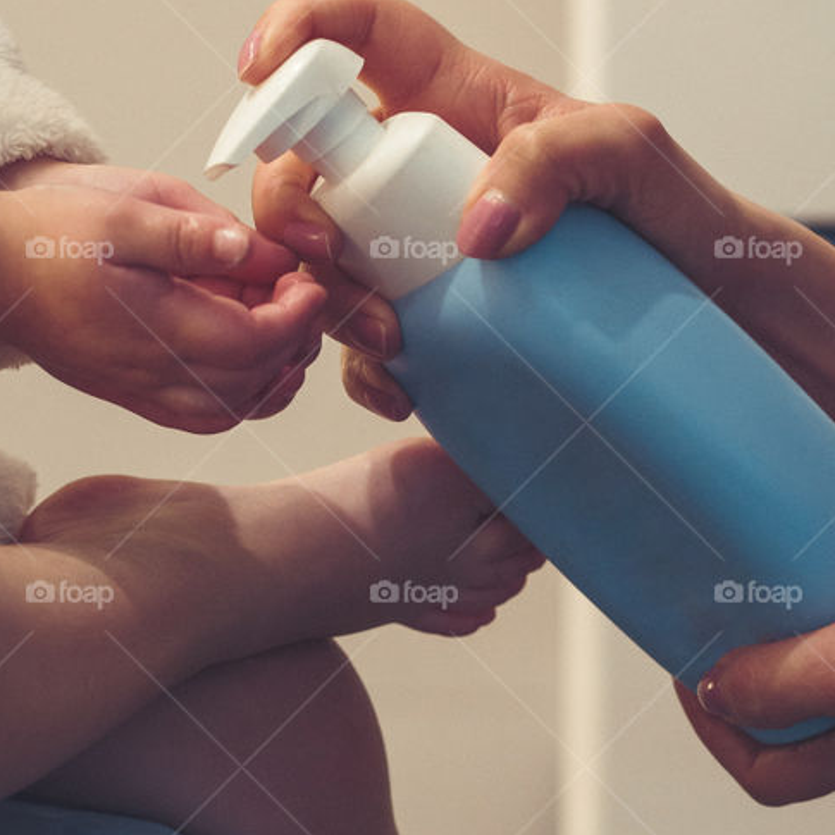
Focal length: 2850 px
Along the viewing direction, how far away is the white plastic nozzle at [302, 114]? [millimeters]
759

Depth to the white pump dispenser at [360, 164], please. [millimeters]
765

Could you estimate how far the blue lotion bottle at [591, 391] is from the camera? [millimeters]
760

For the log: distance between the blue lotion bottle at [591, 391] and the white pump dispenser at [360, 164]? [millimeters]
87

